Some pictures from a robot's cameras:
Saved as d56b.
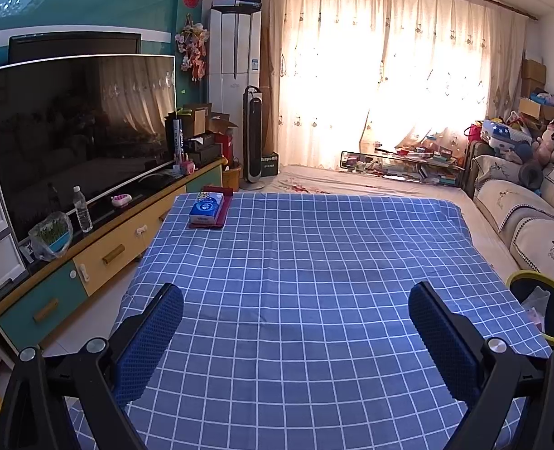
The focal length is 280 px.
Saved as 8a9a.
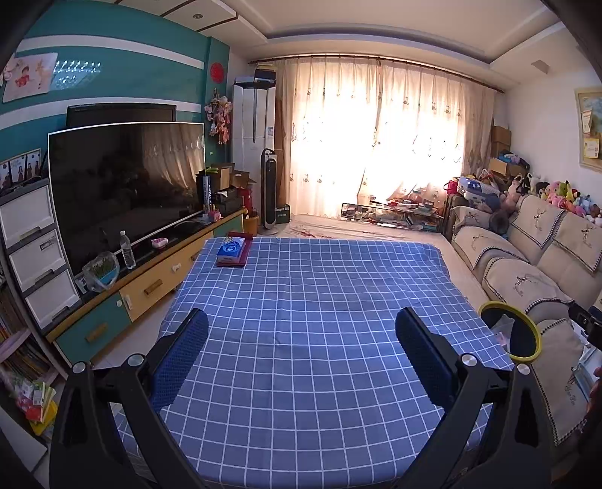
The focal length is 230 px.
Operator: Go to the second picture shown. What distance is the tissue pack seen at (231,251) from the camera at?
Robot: 20.8 inches
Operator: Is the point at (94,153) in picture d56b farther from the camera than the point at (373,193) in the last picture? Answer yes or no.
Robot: No
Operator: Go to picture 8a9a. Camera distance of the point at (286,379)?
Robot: 10.5 inches
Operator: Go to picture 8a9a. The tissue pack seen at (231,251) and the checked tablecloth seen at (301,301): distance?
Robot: 8.5 inches
